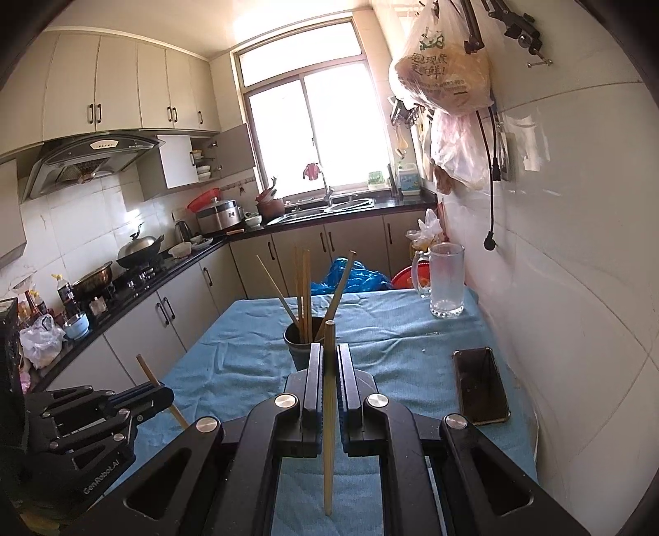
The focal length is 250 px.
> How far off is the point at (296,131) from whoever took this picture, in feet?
6.2 ft from the camera.
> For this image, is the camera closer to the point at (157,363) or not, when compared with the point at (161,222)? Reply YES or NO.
YES.
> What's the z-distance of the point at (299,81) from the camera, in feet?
Estimated at 5.5 ft.
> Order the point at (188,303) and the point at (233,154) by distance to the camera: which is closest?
Going with the point at (188,303).
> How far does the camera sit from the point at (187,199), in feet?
Around 6.4 ft.
